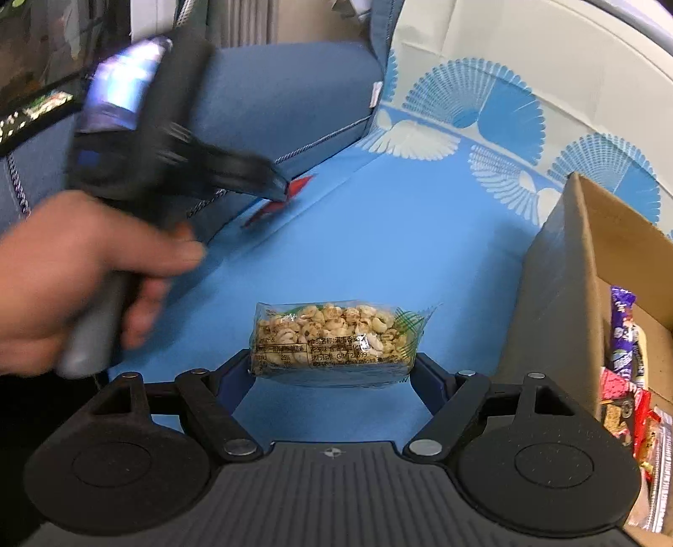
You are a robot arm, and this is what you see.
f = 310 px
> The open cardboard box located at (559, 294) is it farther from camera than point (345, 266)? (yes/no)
no
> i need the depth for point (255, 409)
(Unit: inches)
7.9 inches
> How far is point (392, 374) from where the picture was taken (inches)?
4.7 inches
